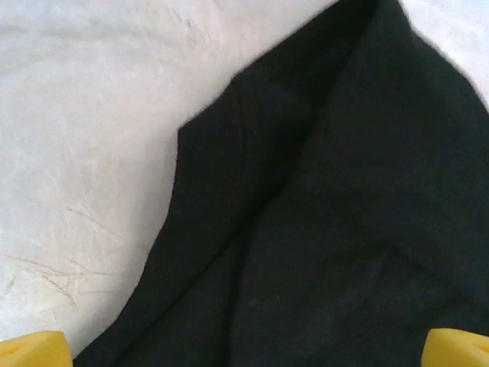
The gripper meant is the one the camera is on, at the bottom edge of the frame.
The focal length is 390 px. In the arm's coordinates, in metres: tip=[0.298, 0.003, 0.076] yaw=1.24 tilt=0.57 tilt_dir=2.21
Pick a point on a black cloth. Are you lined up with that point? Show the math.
Black cloth: at (347, 223)
Where the gripper would land: (197, 301)
Gap right in the image: about 0.060 m
Gap up in the image: about 0.028 m
Image right, in the arm's axes = (cos(yaw), sin(yaw)) = (cos(1.24), sin(1.24)) = (0.325, 0.946)
Image up, in the arm's axes = (-sin(yaw), cos(yaw)) = (-0.946, 0.325)
Move = gap right * image right + gap up * image up = 0.060 * (0.325, 0.946) + 0.028 * (-0.946, 0.325) = (-0.007, 0.066) m
Goal = tip + move = (0.298, 0.003) + (-0.007, 0.066) = (0.291, 0.069) m
Distance to move = sqrt((-0.007)^2 + 0.066^2) = 0.066 m
Lined up (within 0.02 m)? 0.066 >= 0.02, so no
